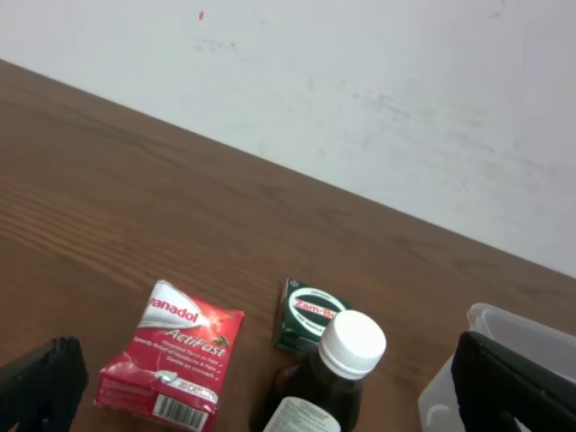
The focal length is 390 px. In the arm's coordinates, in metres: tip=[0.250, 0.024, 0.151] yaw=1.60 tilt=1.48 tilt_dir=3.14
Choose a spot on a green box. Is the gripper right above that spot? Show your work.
Green box: pixel (309, 306)
Going straight down, the gripper lands: below the image
Error right in the image ~ 0.095 m
Error up in the image ~ 0.180 m
Image right, in the arm's axes = (cos(yaw), sin(yaw)) = (cos(1.60), sin(1.60)) = (-0.029, 1.000)
Image up, in the arm's axes = (-sin(yaw), cos(yaw)) = (-1.000, -0.029)
Move = error right * image right + error up * image up = 0.095 * (-0.029, 1.000) + 0.180 * (-1.000, -0.029) = (-0.183, 0.090) m
Goal = tip + move = (0.250, 0.024) + (-0.183, 0.090) = (0.067, 0.114) m
Distance to move = sqrt((-0.183)**2 + 0.090**2) = 0.204 m
Lined up (within 0.02 m)? 0.204 >= 0.02, so no
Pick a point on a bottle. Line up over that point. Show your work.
Bottle: pixel (313, 396)
Going straight down, the gripper lands: below the image
Error right in the image ~ 0.065 m
Error up in the image ~ 0.061 m
Image right, in the arm's axes = (cos(yaw), sin(yaw)) = (cos(1.60), sin(1.60)) = (-0.029, 1.000)
Image up, in the arm's axes = (-sin(yaw), cos(yaw)) = (-1.000, -0.029)
Move = error right * image right + error up * image up = 0.065 * (-0.029, 1.000) + 0.061 * (-1.000, -0.029) = (-0.063, 0.063) m
Goal = tip + move = (0.250, 0.024) + (-0.063, 0.063) = (0.187, 0.087) m
Distance to move = sqrt((-0.063)**2 + 0.063**2) = 0.089 m
Lined up before the move (within 0.02 m)? 0.089 >= 0.02, so no
